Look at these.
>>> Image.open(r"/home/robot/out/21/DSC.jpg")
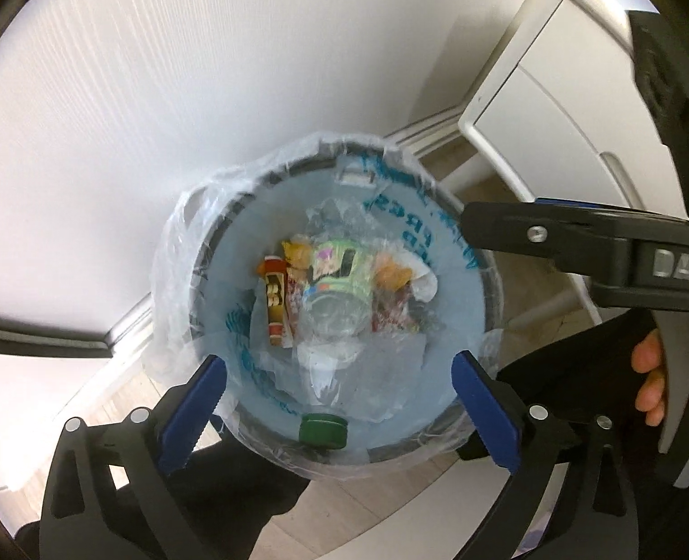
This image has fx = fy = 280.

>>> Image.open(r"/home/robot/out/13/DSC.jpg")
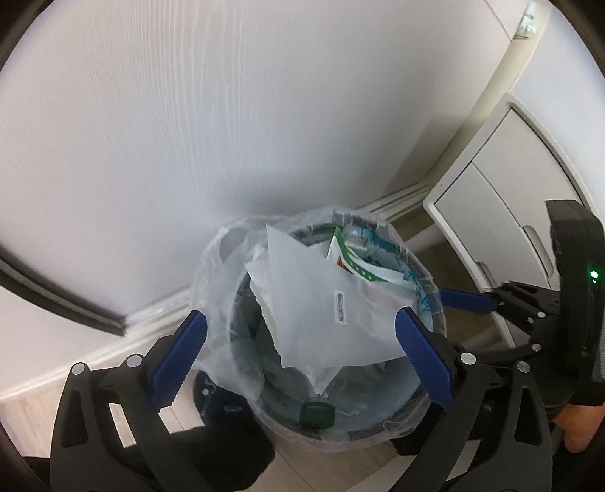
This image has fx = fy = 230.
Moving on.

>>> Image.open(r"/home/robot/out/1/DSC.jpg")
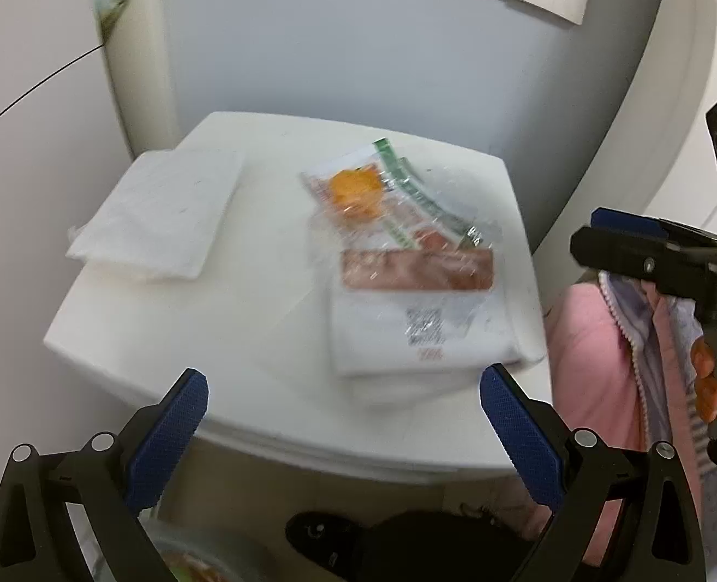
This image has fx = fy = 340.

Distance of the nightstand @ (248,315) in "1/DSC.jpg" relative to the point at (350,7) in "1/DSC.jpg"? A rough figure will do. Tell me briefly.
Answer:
They're about 344 millimetres apart.
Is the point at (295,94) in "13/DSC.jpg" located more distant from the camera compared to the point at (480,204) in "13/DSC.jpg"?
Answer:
Nope
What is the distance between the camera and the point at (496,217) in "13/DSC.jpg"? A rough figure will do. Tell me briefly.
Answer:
Roughly 262 millimetres from the viewpoint.
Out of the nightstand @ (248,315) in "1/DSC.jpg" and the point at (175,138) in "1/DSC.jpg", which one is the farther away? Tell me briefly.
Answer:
That would be the point at (175,138) in "1/DSC.jpg".
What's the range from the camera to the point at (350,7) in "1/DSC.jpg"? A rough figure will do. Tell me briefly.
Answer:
I'd say 278 millimetres.
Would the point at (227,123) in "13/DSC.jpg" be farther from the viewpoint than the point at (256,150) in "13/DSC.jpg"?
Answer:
Nope
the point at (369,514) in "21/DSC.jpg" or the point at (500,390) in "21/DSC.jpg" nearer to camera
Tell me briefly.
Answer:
The point at (500,390) in "21/DSC.jpg" sits closer.
